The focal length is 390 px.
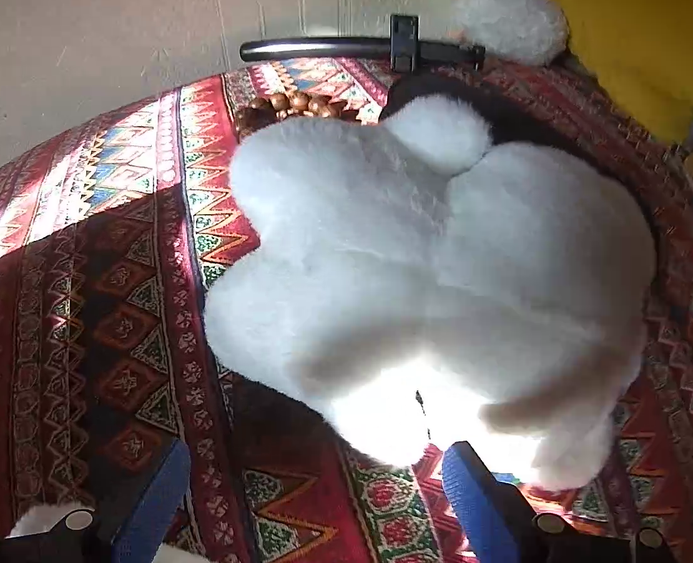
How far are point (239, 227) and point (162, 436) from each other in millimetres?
146

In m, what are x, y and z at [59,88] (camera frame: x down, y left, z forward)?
(-0.315, 0.415, 0.410)

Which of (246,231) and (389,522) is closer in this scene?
(389,522)

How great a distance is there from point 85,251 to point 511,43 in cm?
59.9

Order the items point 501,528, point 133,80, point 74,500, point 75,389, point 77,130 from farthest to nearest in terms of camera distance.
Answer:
point 133,80
point 77,130
point 75,389
point 74,500
point 501,528

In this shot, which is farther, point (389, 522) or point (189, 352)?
point (189, 352)

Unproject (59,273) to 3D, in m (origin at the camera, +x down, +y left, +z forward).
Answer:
(-0.014, 0.216, 0.234)

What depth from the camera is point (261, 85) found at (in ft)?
1.252

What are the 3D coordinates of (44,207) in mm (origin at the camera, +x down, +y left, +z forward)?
(-83, 282, 279)

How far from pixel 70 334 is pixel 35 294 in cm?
6.1

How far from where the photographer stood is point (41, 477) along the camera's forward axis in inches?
5.96

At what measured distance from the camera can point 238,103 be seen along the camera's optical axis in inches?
14.04

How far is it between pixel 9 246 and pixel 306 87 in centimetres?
33.6

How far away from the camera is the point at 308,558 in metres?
0.142

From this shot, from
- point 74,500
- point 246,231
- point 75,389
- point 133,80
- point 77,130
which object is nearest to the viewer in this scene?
point 74,500

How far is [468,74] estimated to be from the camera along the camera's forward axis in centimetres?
40.6

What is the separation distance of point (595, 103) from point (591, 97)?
0.069 ft

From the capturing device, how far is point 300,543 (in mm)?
146

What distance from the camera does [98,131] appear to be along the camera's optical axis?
0.348 m

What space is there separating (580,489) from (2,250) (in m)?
0.476

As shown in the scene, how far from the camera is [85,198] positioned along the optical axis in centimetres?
28.0

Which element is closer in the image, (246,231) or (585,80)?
(246,231)

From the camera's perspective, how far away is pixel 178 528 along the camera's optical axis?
0.146m
